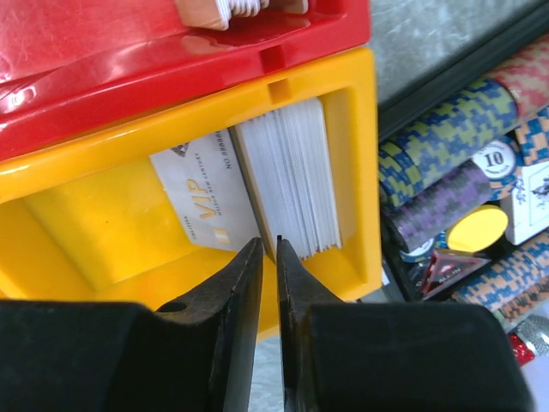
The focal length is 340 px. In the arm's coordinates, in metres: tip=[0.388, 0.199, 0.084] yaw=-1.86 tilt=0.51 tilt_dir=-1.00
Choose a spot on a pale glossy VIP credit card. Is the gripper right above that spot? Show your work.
Pale glossy VIP credit card: pixel (199, 173)
Going straight down, the gripper lands at: (255, 221)
Gap right in the image ≈ -0.022 m
Gap up in the image ≈ 0.019 m
Image right, in the arm's axes = (cos(yaw), sin(yaw)) = (cos(-1.86), sin(-1.86)) = (-0.285, -0.958)
Image up, in the arm's axes = (-sin(yaw), cos(yaw)) = (0.958, -0.285)
Move = gap right · image right + gap up · image up = -0.022 · (-0.285, -0.958) + 0.019 · (0.958, -0.285) = (0.024, 0.016) m
New position = tip + move = (0.388, 0.199) + (0.024, 0.016) = (0.412, 0.215) m
Distance to move = √(0.024² + 0.016²) = 0.029 m
Lined up (within 0.02 m)? 0.029 ≥ 0.02, so no
